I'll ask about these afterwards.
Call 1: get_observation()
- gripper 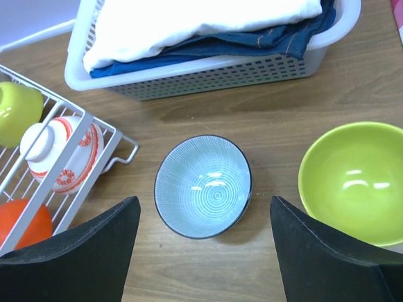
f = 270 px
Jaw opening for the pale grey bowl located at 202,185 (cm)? 10.9 centimeters
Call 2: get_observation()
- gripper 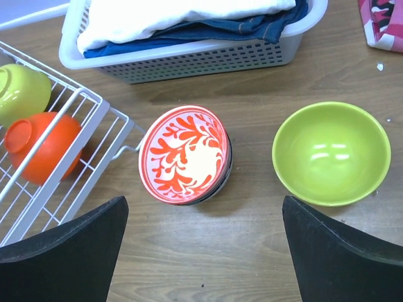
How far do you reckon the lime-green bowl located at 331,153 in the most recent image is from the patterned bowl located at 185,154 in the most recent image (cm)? 17.4 centimeters
